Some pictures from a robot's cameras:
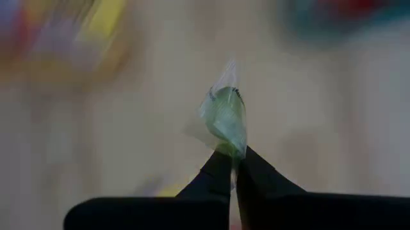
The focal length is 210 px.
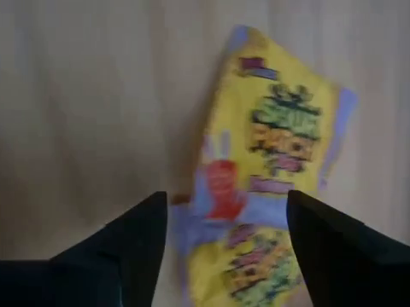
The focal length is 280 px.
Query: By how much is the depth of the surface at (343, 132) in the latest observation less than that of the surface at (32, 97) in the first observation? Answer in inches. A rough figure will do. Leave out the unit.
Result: 1
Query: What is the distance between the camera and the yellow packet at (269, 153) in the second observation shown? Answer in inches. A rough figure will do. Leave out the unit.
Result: 5
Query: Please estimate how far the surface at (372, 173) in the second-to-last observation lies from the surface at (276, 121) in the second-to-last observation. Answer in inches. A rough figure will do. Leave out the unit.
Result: 5
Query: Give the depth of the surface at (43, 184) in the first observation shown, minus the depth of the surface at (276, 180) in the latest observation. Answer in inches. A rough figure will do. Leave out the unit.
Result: 2
